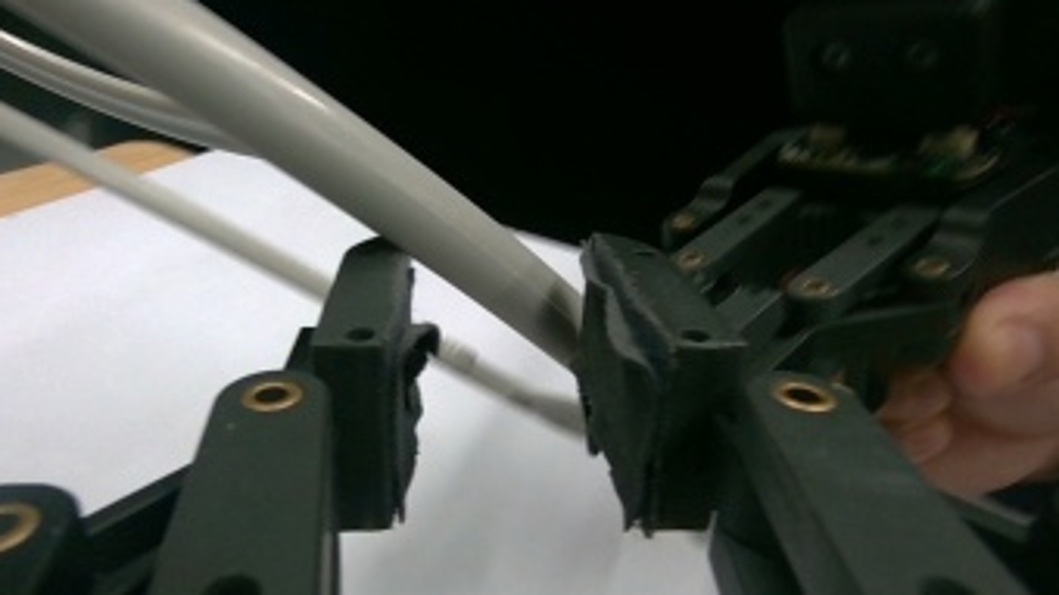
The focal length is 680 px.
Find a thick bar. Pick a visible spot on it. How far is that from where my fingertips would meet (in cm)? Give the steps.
Where the fingertips would meet: at (515, 330), depth ~ 11.2 cm
Thick bar: at (263, 91), depth ~ 9.4 cm
Forward = object depth - fingertip depth = 9.4 - 11.2 = -1.8 cm
Right of the fingertips ~ -3.7 cm
Down from the fingertips ~ -3.3 cm
Distance = sqrt(forward**2 + right**2 + down**2) = sqrt((-1.8)**2 + (-3.7)**2 + (-3.3)**2) = 5.3 cm
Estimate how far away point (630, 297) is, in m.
0.101
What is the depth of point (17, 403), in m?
0.267
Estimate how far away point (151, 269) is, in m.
0.377
